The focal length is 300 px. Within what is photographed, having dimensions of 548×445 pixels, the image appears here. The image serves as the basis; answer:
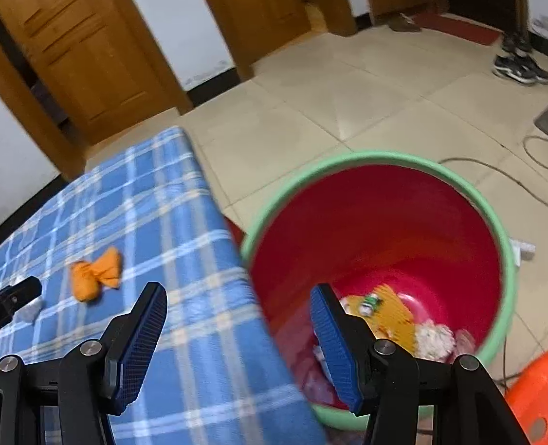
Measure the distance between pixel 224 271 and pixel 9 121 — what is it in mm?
1921

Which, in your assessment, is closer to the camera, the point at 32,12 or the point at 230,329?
the point at 230,329

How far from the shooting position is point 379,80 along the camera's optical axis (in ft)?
4.50

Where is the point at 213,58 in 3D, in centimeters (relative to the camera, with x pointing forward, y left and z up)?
(161.9, 35.1, 100.3)

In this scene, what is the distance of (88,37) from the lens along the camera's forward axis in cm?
137.9

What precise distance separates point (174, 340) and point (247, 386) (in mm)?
72

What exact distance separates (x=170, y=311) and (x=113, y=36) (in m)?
1.93

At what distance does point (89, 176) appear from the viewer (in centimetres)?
41.5

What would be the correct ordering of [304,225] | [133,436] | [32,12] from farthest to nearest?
[32,12] → [304,225] → [133,436]

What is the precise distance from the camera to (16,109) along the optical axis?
120.1cm

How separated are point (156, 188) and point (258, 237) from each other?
143mm

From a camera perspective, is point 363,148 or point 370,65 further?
point 370,65

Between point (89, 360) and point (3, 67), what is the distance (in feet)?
6.75

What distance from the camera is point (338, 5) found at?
1728 millimetres

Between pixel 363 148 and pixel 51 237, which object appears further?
pixel 363 148

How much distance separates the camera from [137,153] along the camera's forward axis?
412 millimetres

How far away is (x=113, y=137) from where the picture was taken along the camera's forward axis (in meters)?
1.93

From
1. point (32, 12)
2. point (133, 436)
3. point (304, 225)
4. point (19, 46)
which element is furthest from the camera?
point (19, 46)

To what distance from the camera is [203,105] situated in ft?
5.73

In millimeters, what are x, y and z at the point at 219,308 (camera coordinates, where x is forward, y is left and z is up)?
(222, 41, -66)

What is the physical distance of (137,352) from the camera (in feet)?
0.24

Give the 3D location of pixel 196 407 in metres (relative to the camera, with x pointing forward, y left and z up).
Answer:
(0.175, 0.050, -0.129)

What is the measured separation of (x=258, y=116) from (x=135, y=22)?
91.3 cm
